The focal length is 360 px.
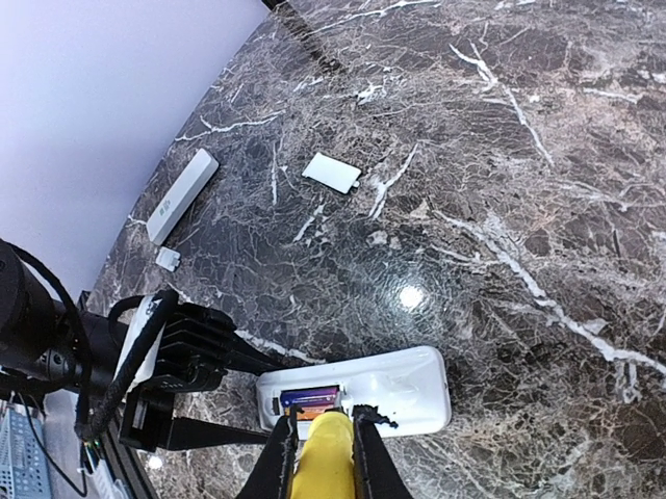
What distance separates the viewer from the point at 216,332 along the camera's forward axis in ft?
0.458

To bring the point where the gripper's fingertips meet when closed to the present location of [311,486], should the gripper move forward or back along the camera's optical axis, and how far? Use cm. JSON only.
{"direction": "back", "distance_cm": 3.3}

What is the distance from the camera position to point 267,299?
29.2 cm

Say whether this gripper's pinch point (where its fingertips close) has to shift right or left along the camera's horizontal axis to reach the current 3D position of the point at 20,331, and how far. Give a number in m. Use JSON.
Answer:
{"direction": "left", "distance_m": 0.140}

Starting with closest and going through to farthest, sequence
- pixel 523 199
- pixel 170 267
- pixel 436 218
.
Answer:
pixel 523 199
pixel 436 218
pixel 170 267

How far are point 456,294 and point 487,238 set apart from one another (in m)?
0.040

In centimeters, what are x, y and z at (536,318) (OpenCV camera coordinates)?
(11.8, 3.8, 17.0)

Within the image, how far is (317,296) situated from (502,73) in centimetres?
23.4

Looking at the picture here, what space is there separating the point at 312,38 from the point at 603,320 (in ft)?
1.552

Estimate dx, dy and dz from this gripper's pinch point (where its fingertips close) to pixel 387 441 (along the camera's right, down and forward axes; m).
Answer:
(0.038, 0.063, 0.098)

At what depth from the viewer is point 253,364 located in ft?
0.761

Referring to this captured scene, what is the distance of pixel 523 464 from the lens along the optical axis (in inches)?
5.61

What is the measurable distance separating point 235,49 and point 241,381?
636mm

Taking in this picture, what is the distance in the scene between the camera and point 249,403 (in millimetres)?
261

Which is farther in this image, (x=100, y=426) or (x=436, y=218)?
(x=436, y=218)

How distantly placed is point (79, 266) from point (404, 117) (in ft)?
1.998

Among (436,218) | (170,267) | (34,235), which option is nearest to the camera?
(436,218)

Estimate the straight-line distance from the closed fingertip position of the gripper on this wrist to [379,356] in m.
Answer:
0.107

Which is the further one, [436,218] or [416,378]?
[436,218]

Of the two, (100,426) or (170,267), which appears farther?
(170,267)

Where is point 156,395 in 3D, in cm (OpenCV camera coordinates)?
(-9.4, 8.2, 17.5)

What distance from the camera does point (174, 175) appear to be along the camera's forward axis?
20.20 inches

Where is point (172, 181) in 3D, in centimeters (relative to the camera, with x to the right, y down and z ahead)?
(-23.2, -10.6, 50.9)

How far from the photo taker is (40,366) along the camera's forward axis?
158 mm

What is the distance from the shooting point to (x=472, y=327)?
0.190 meters

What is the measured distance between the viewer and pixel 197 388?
13.4 cm

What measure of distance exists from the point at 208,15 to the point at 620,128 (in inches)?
27.41
